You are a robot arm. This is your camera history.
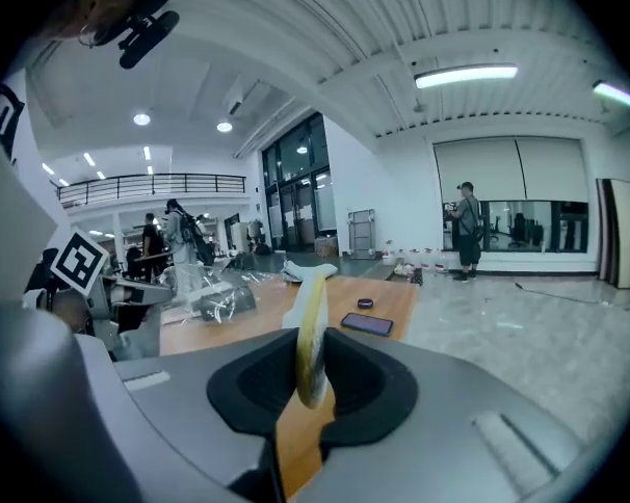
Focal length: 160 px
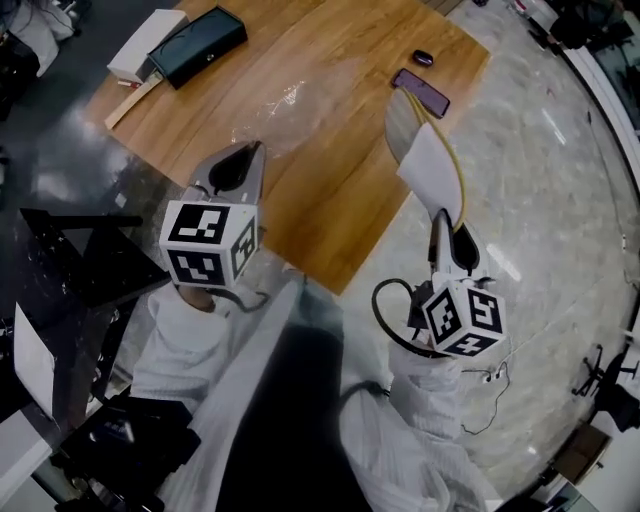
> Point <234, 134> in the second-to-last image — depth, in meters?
4.79
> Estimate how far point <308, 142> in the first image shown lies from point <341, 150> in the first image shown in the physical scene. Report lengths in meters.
1.51
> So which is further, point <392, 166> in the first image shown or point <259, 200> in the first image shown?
point <259, 200> in the first image shown
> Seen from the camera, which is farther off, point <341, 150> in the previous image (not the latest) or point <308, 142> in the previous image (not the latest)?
point <308, 142> in the previous image (not the latest)
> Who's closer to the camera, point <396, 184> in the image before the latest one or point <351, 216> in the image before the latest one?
point <396, 184> in the image before the latest one
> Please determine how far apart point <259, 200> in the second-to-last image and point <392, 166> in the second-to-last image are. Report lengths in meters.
4.71
